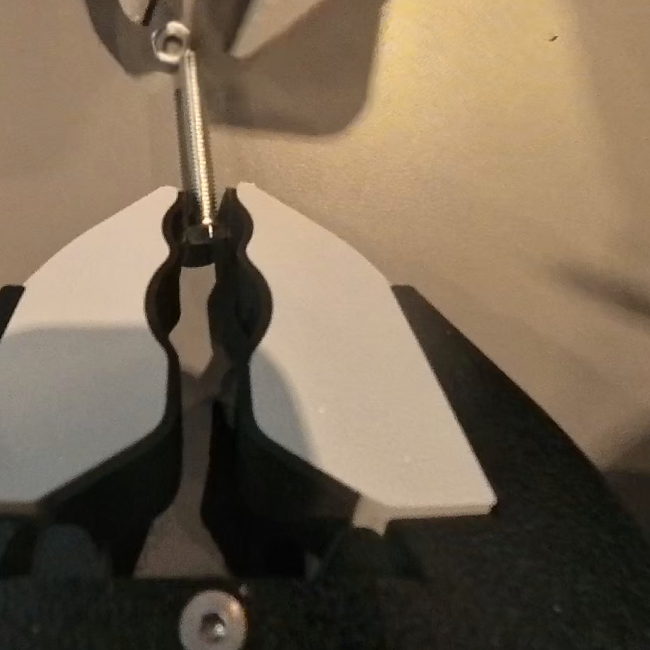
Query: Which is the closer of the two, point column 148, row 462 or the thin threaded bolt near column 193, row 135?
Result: Point column 148, row 462
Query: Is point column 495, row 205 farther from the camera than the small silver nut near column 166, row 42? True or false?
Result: True
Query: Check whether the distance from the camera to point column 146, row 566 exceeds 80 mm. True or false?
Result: True
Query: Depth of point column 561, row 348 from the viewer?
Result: Approx. 16 cm
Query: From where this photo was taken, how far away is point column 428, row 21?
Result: Approx. 14 cm
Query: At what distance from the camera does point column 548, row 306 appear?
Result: Approx. 16 cm
